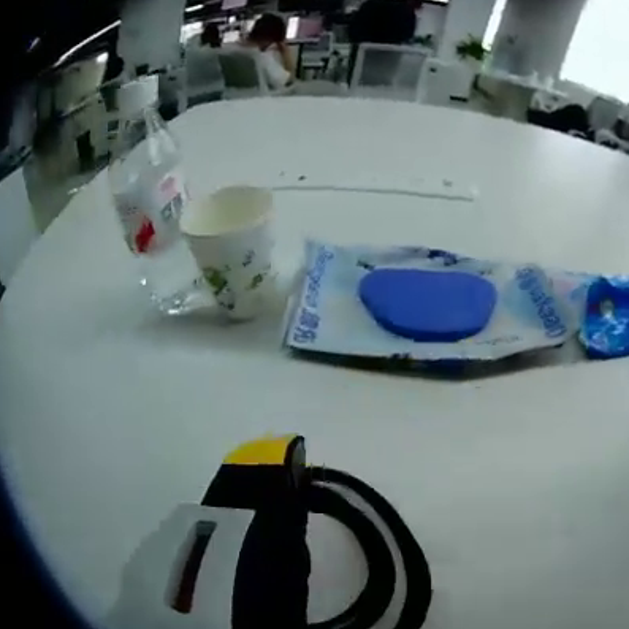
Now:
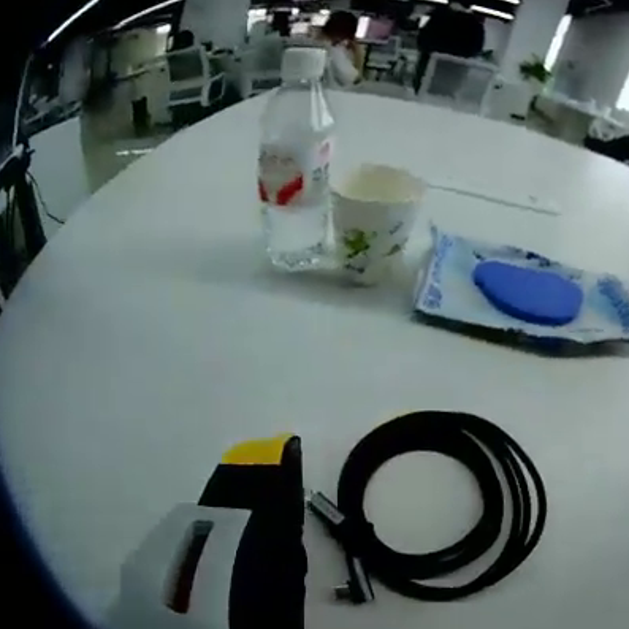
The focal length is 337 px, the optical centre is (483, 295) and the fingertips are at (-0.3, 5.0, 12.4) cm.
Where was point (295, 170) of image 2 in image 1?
[141, 216]
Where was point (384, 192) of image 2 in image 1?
[233, 219]
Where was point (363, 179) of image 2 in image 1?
[213, 208]
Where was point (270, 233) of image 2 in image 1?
[147, 280]
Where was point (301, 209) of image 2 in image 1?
[161, 253]
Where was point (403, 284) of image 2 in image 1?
[278, 314]
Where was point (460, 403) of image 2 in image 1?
[337, 451]
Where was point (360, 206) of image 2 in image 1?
[205, 241]
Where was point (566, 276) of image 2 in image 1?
[476, 273]
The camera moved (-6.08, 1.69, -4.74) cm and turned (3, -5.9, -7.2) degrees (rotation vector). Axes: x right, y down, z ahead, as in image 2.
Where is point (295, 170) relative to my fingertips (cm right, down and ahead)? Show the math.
In image 1: (141, 216)
Lens distortion: too large to triangulate
Estimated depth ≈ 19.4 cm
Right of the camera ≈ -13.0 cm
Down from the camera ≈ -8.6 cm
Offset = (right, down, depth) - fingertips = (-13.0, -8.6, 19.4) - (-0.3, 5.0, 12.4) = (-12.7, -13.6, 7.0) cm
Would the fingertips close on that exact spot? no
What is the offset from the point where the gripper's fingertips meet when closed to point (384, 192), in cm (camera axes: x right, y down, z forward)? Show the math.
In image 1: (233, 219)
Lens distortion: too large to triangulate
Estimated depth ≈ 24.9 cm
Right of the camera ≈ -7.9 cm
Down from the camera ≈ -8.1 cm
Offset = (right, down, depth) - fingertips = (-7.9, -8.1, 24.9) - (-0.3, 5.0, 12.4) = (-7.6, -13.1, 12.5) cm
Would the fingertips close on that exact spot? no
